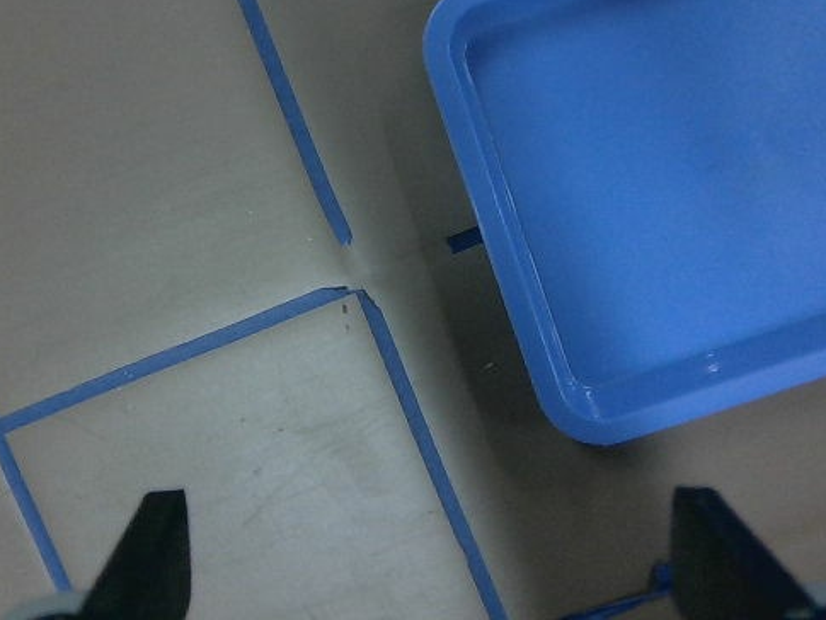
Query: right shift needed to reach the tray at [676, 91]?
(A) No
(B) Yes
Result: B
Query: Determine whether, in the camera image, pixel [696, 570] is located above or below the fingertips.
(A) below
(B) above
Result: A
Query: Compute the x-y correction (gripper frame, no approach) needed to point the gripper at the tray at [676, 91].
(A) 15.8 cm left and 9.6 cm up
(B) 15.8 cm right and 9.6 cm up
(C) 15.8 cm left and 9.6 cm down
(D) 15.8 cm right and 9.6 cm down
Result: B
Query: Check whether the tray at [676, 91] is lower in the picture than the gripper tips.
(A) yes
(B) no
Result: B
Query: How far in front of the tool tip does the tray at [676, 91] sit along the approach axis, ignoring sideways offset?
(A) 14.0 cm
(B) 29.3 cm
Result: B
